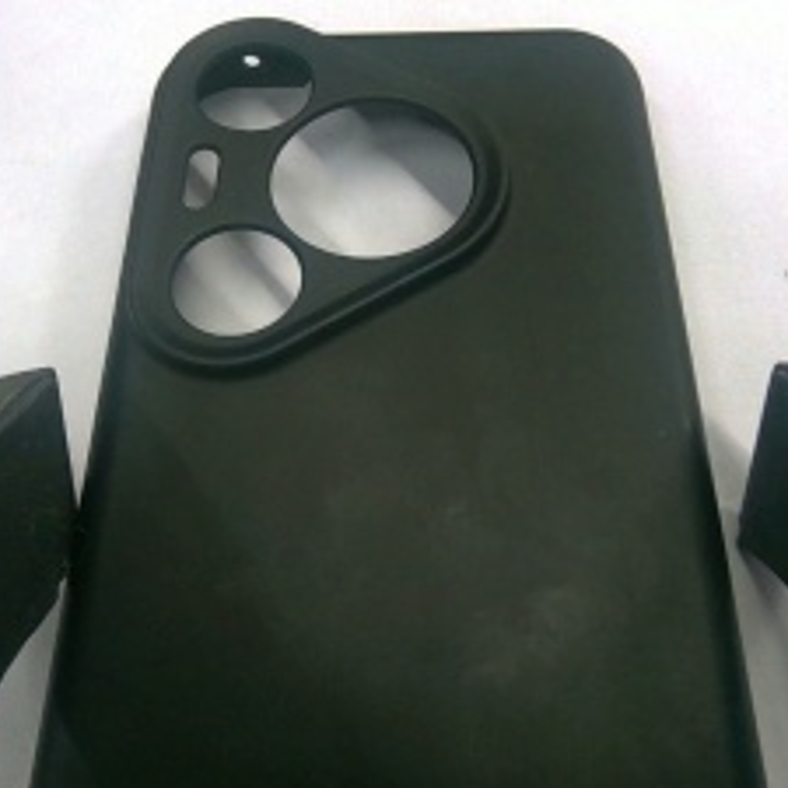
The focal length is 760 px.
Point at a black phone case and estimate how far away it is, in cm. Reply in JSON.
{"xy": [401, 639], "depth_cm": 8.3}
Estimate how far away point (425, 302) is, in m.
0.101
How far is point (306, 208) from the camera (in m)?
0.121
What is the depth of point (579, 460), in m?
0.091
